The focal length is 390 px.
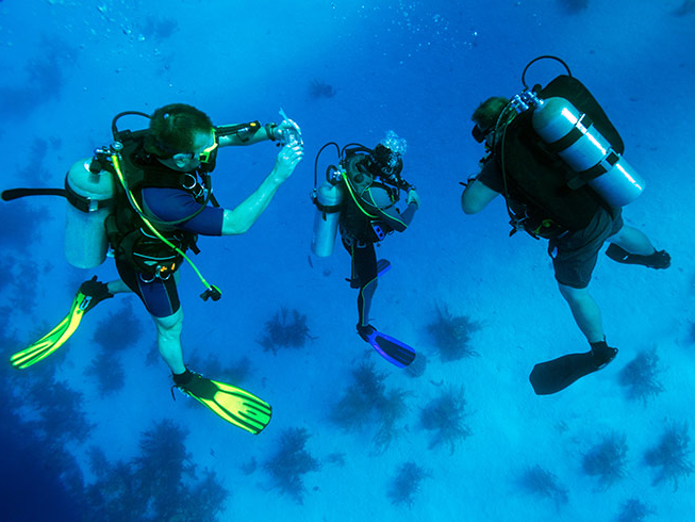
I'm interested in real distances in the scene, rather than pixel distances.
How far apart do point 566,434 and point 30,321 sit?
44.6ft

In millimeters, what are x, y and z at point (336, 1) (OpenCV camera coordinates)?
(-240, -6149, 9170)

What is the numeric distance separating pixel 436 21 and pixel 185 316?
8.52 metres

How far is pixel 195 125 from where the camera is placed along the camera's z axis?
310 cm

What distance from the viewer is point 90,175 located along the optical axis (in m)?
3.21

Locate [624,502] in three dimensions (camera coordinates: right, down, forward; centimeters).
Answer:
(521, 454, 703)

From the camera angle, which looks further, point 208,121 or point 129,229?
point 129,229

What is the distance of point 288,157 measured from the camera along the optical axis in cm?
349

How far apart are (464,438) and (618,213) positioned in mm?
5277

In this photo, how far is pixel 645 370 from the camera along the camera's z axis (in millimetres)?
6898

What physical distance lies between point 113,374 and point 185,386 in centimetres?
562

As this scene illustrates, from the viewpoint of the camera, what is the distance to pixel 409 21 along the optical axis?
848cm

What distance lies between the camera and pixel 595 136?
330 centimetres

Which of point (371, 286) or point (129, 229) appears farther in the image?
point (371, 286)

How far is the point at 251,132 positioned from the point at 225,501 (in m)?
8.12

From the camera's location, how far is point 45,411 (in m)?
10.4

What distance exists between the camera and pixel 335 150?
806 centimetres

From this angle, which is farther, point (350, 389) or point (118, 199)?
point (350, 389)

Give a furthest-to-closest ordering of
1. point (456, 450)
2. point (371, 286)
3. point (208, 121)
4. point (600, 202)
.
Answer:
point (456, 450) → point (371, 286) → point (600, 202) → point (208, 121)

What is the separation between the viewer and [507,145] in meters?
3.38

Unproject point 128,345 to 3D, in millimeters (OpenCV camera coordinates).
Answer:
(-5420, 2104, 9786)

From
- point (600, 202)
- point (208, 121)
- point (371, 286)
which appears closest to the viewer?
point (208, 121)

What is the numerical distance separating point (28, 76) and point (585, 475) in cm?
1957
